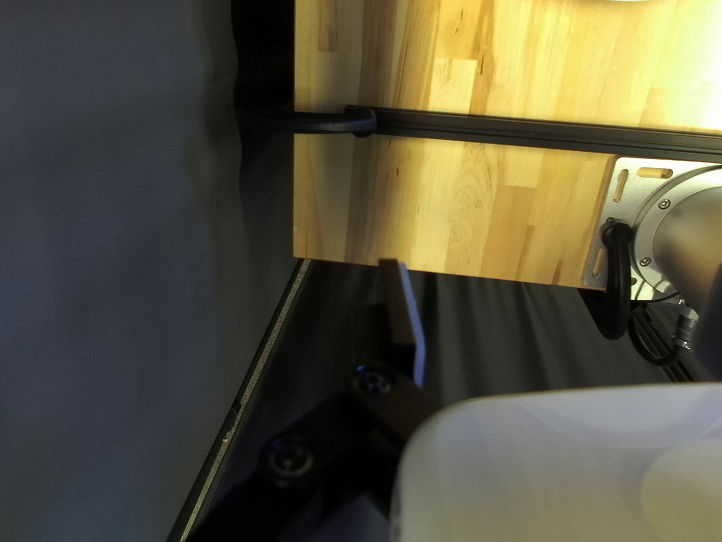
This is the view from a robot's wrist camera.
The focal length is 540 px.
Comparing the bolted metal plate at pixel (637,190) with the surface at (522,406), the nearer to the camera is the surface at (522,406).
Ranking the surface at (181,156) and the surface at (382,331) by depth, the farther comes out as the surface at (181,156).
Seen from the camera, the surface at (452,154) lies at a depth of 19.1 in.
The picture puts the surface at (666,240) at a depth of 18.4 in.
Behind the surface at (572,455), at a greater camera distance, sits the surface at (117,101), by 12.4 in.
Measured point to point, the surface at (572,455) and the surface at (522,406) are 0.4 in apart.
